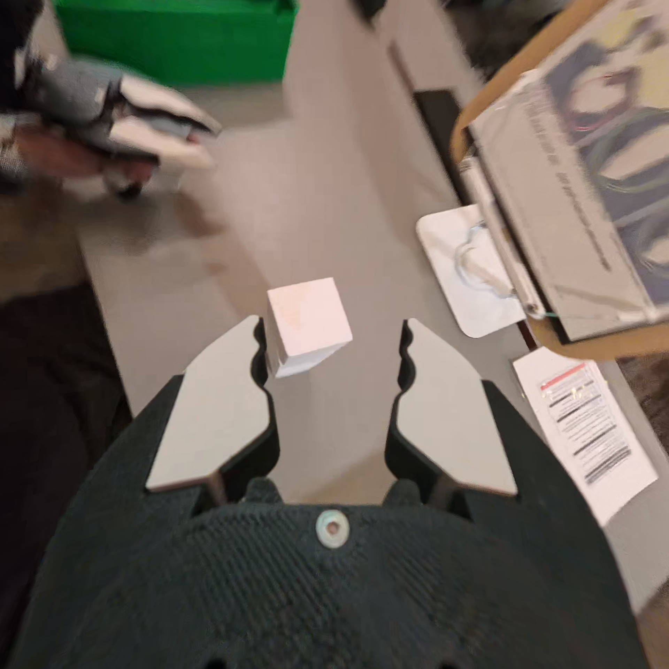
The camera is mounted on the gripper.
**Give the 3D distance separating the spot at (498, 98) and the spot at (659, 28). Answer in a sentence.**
The spot at (498, 98) and the spot at (659, 28) sit about 120 millimeters from each other.

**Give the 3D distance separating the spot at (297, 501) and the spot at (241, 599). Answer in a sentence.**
The spot at (297, 501) and the spot at (241, 599) sit about 346 millimeters from each other.

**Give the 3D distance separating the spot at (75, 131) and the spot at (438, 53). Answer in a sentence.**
The spot at (75, 131) and the spot at (438, 53) sit about 685 millimeters from each other.

